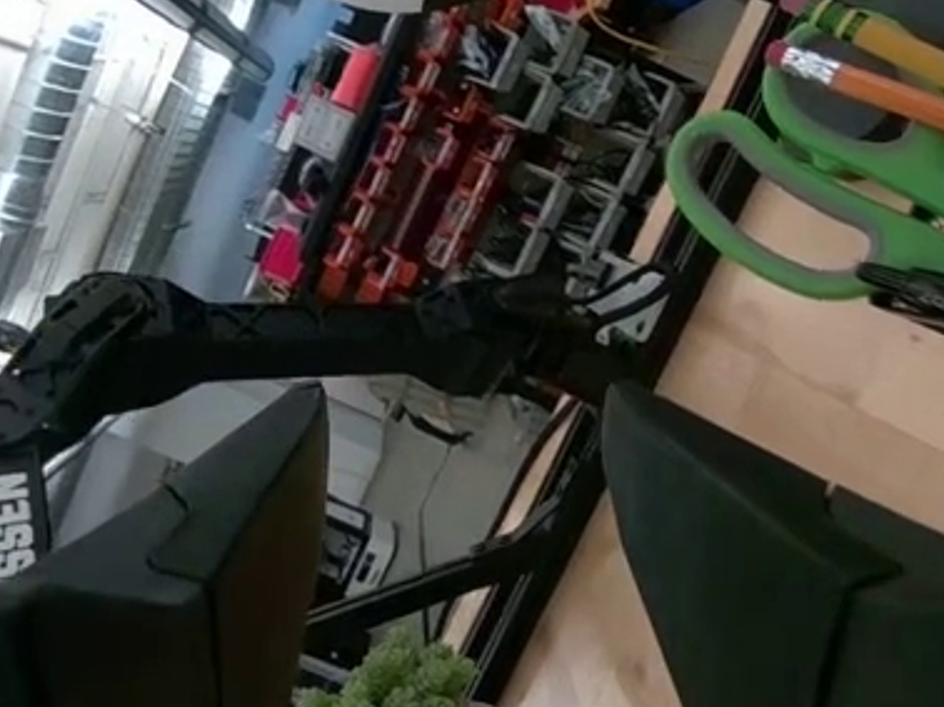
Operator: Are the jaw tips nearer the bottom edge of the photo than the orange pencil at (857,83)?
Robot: yes
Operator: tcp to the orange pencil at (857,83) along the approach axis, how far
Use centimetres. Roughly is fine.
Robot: 12 centimetres
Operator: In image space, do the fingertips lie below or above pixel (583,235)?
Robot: below
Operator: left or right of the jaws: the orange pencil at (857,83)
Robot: right
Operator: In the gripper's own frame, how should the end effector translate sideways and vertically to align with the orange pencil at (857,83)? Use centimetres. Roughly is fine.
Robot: right 11 centimetres / up 3 centimetres
